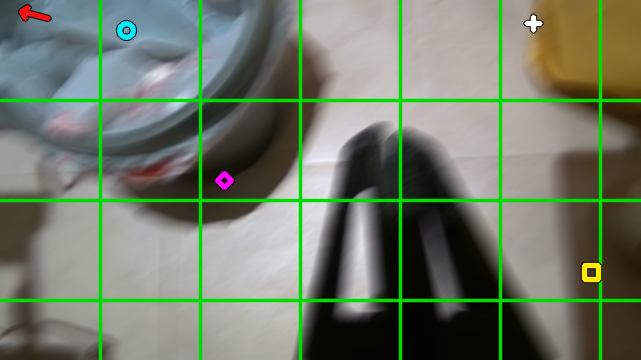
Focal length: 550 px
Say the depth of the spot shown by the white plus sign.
approx. 26.8 inches

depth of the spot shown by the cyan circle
approx. 21.3 inches

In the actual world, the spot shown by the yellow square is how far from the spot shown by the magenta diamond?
approx. 18.2 inches

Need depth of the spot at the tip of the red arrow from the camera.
approx. 18.2 inches

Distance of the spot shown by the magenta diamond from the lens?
approx. 26.8 inches

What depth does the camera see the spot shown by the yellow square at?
approx. 25.2 inches

